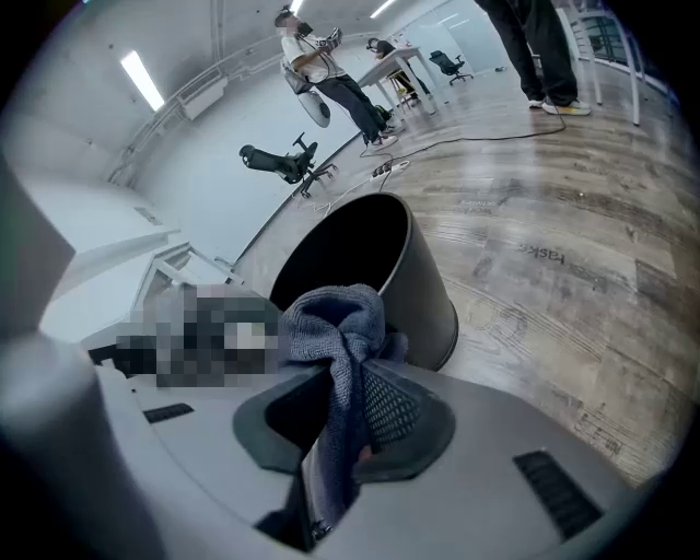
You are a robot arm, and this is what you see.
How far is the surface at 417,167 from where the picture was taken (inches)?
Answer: 27.5 inches
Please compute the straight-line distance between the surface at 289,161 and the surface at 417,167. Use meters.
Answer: 1.748 meters
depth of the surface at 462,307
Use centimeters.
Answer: 28.5 centimeters
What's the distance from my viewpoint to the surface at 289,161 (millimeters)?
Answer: 1745 millimeters
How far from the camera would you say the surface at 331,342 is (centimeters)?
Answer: 9.6 centimeters
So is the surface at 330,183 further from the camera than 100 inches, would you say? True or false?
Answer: False
